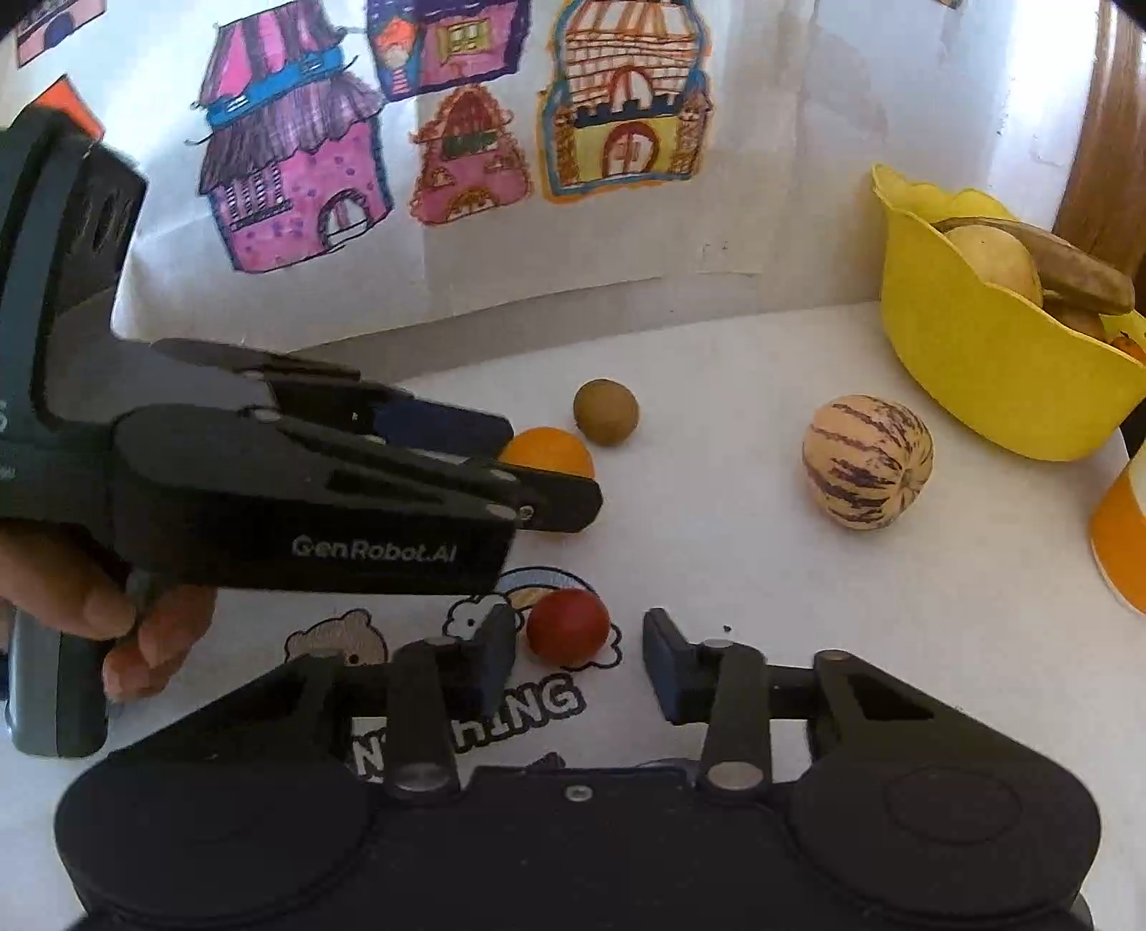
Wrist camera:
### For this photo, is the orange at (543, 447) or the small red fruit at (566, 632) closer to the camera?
The small red fruit.

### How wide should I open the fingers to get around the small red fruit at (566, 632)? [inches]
Approximately 1.0 inches.

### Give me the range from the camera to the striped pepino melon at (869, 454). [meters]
Approximately 0.168 meters.

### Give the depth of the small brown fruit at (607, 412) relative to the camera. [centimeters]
Approximately 21.2 centimeters.

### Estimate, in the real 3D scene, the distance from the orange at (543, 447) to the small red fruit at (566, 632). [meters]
Approximately 0.066 meters.

